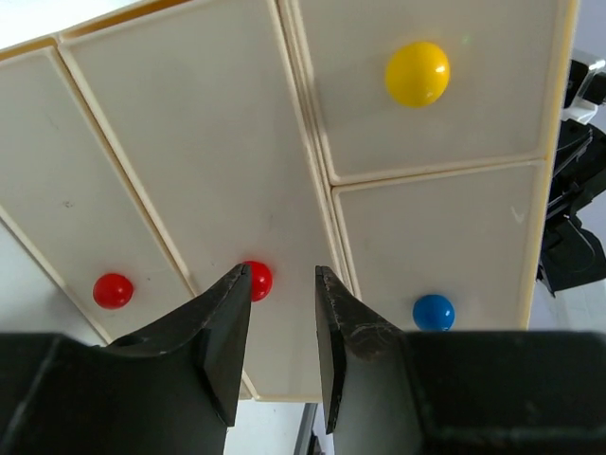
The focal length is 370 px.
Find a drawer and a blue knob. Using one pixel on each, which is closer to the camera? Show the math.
Drawer: pixel (495, 116), depth: about 12.4 cm
Blue knob: pixel (432, 310), depth: about 17.5 cm
Depths: 12.4 < 17.5
Closer to the camera: drawer
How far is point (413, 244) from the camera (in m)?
0.16
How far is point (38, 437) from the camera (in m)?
0.03
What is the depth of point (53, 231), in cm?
18.3
